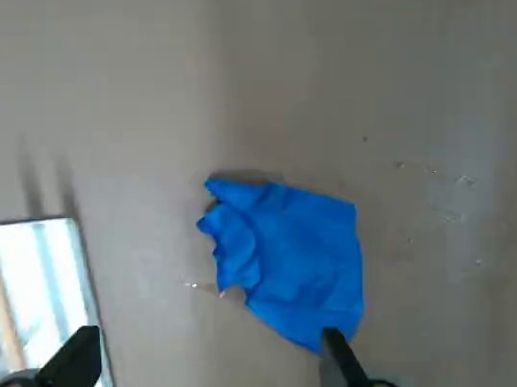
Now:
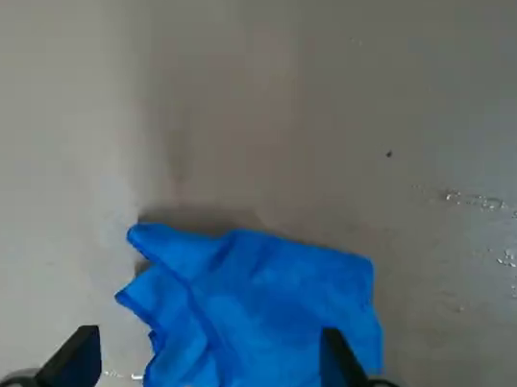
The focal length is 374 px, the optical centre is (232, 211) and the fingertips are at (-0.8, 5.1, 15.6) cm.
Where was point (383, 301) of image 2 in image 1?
[362, 231]
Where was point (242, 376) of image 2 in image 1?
[274, 275]
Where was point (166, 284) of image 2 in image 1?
[229, 215]
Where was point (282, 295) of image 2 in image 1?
[300, 224]
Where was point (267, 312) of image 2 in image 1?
[292, 234]
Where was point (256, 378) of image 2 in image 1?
[283, 278]
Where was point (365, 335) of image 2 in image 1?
[351, 253]
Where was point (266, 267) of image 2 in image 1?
[291, 207]
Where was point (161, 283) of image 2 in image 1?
[226, 215]
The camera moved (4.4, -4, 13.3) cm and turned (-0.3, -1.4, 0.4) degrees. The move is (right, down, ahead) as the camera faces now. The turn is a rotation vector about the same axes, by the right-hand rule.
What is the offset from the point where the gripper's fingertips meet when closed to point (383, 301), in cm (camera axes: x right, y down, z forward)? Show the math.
In image 1: (362, 231)
Lens distortion: small
Corrected for the turn = (362, 231) rotated by (0.3, 1.4, -0.4) degrees = (372, 228)
Disparity in y = 228 - 301 = -73 px
Pixels from centre = 228 - 211 = 17 px
Depth = (focal length * move down - pixels from centre * move ahead) / disparity = (374 * (-4) - 17 * 13.3) / (-73) = (-1496 - 226.1) / (-73) = -1722.1 / (-73) = 23.6 cm
Right of the camera = (x - centre x) * depth / focal length = (383 - 232) * 23.6 / 374 = 9.5 cm
Down from the camera = (y - centre y) * depth / focal length = (301 - 211) * 23.6 / 374 = 5.7 cm
From the fingertips = (right, down, depth) - fingertips = (9.5, 5.7, 23.6) - (-0.8, 5.1, 15.6) = (10.3, 0.6, 8.0) cm
Is that point where the fingertips would close? no
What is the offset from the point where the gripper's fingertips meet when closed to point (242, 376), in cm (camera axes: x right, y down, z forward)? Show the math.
In image 1: (274, 275)
Lens distortion: small
Corrected for the turn = (274, 275) rotated by (0.3, 1.4, -0.4) degrees = (284, 273)
Disparity in y = 273 - 376 = -103 px
Pixels from centre = 273 - 211 = 62 px
Depth = (focal length * move down - pixels from centre * move ahead) / disparity = (374 * (-4) - 62 * 13.3) / (-103) = (-1496 - 824.6) / (-103) = -2320.6 / (-103) = 22.5 cm
Right of the camera = (x - centre x) * depth / focal length = (242 - 232) * 22.5 / 374 = 0.6 cm
Down from the camera = (y - centre y) * depth / focal length = (376 - 211) * 22.5 / 374 = 9.9 cm
From the fingertips = (right, down, depth) - fingertips = (0.6, 9.9, 22.5) - (-0.8, 5.1, 15.6) = (1.4, 4.8, 6.9) cm
Is that point where the fingertips would close? no
